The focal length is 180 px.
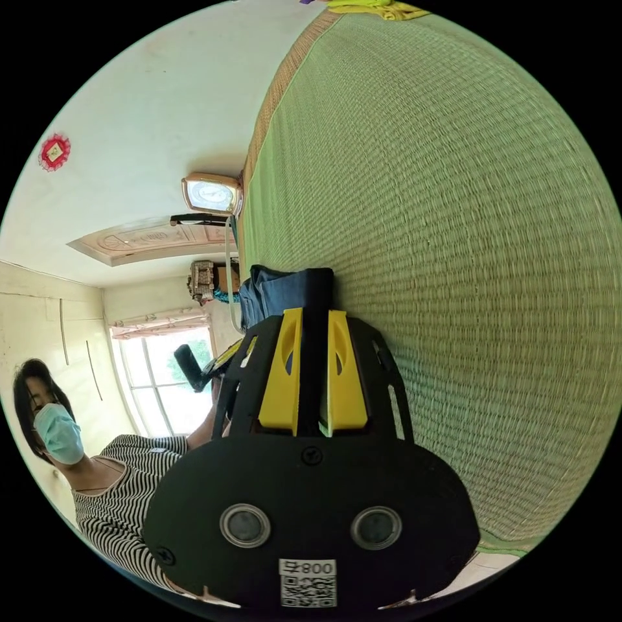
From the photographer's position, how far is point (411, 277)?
0.130 m

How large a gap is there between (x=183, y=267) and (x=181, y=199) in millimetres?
2237

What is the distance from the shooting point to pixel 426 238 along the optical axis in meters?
0.111

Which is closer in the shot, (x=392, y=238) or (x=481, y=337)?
(x=481, y=337)

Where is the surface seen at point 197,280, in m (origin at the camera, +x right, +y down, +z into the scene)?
(-1.974, -0.613, 2.681)

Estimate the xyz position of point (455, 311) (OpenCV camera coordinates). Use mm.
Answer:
(90, -3, 99)

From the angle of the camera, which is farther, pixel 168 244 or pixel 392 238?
pixel 168 244

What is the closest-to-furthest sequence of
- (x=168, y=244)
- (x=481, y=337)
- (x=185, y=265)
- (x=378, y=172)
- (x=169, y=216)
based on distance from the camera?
(x=481, y=337) → (x=378, y=172) → (x=169, y=216) → (x=168, y=244) → (x=185, y=265)

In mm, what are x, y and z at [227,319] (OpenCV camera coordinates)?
(-1958, 61, 3816)

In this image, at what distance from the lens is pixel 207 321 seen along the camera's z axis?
3.585 meters

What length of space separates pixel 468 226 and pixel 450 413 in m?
0.127

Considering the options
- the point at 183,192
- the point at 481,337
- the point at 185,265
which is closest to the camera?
the point at 481,337

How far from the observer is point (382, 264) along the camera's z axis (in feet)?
0.515

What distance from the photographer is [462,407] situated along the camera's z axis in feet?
0.308

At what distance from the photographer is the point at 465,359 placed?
9.4cm

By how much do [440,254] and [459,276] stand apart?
0.020 metres

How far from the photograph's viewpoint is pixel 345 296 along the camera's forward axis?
21.5 centimetres

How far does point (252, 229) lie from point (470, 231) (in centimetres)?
89.7

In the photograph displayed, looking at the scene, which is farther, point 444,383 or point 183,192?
point 183,192

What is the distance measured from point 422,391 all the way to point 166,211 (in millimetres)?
2060

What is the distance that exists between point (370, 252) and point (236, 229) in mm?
1614

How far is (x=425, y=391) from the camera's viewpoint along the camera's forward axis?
12.3 cm

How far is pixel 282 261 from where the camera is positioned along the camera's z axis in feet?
1.398
